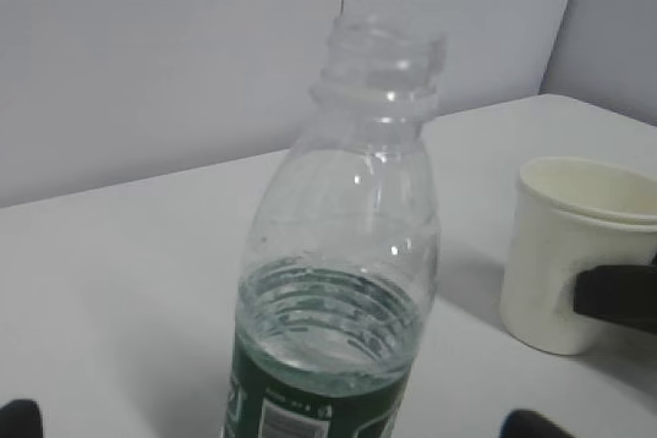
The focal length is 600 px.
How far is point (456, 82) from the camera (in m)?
0.70
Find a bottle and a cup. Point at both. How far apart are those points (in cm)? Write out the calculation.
Bottle: at (337, 286), depth ~ 16.6 cm
Cup: at (579, 272), depth ~ 29.4 cm
Offset in the image plane ~ 13.3 cm
Depth offset = 29.4 - 16.6 = 12.8 cm
Distance = sqrt(offset in the image plane**2 + depth offset**2) = sqrt(13.3**2 + 12.8**2) = 18.5 cm
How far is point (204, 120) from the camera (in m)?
0.50
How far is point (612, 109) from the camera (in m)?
0.76
